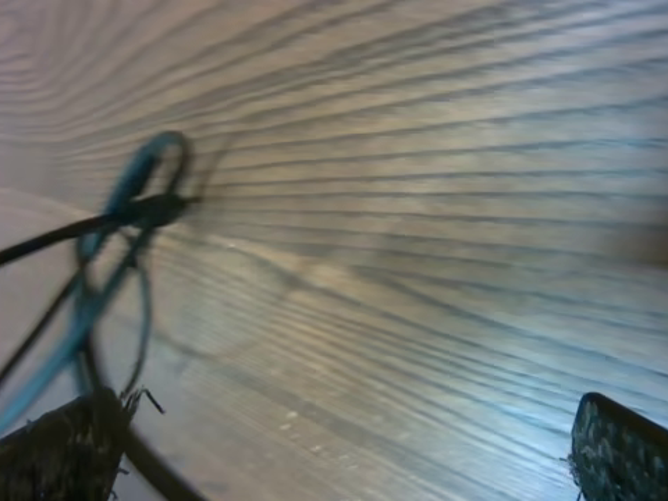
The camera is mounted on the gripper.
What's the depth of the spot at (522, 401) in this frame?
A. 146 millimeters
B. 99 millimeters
A. 146 millimeters
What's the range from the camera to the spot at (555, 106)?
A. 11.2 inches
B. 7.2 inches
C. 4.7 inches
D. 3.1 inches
C. 4.7 inches
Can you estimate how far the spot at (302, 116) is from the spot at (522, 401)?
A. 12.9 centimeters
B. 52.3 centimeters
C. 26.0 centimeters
A. 12.9 centimeters
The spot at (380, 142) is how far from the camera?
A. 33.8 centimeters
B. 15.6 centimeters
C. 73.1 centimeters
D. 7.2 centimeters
B. 15.6 centimeters
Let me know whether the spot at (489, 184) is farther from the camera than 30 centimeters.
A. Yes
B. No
B. No
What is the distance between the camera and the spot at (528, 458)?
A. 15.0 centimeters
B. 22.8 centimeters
A. 15.0 centimeters
